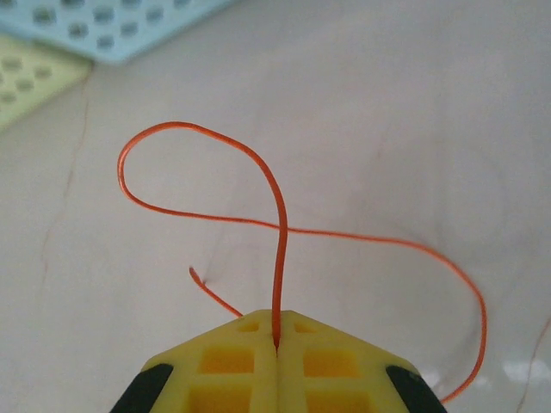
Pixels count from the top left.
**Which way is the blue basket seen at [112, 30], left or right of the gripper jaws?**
left

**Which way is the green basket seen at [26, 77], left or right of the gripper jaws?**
left

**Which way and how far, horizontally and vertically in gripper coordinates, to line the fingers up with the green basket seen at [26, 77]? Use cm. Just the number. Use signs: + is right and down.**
-13.0, -5.4

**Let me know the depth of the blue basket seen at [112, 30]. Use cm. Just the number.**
14.7

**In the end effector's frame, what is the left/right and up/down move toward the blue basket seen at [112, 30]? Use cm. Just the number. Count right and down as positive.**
-7.3, -7.5

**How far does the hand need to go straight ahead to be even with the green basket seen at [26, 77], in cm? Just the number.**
11.3

